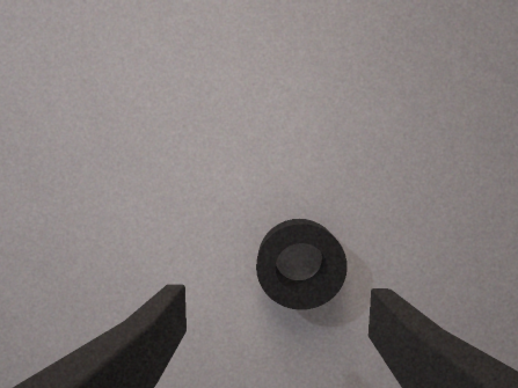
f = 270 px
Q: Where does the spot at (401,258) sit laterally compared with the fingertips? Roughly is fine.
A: 9cm to the right
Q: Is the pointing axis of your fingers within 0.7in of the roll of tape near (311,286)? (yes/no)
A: no
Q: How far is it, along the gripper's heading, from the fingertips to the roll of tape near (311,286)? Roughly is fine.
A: roughly 6cm
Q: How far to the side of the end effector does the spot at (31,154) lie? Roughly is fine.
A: 17cm to the left
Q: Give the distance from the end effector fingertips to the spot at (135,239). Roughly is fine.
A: roughly 13cm
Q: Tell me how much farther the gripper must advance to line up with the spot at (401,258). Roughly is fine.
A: roughly 8cm
